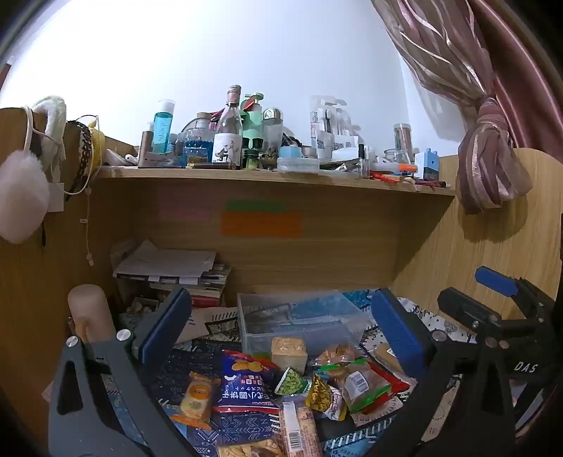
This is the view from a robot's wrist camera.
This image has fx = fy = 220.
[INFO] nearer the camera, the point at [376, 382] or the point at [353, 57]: the point at [376, 382]
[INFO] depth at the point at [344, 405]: 21.8 cm
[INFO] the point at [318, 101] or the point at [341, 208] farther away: the point at [341, 208]
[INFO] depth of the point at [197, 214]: 52.5 cm
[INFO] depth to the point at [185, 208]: 51.8 cm
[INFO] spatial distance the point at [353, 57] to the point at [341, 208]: 51.2 cm
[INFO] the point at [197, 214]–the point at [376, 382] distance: 52.3 cm
